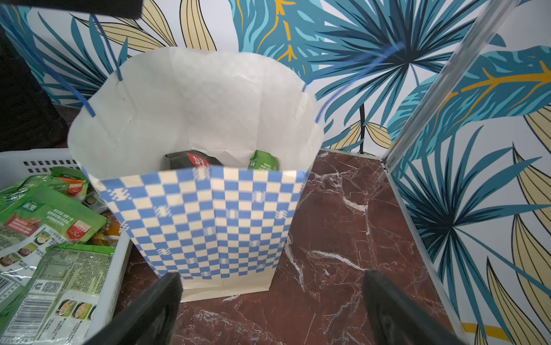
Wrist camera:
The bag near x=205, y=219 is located 10.7 cm from the end effector's fingertips.
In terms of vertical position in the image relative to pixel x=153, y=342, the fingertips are further up.
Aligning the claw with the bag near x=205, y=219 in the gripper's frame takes 6.3 cm left and 3.3 cm down.
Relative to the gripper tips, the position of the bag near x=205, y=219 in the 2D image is higher.
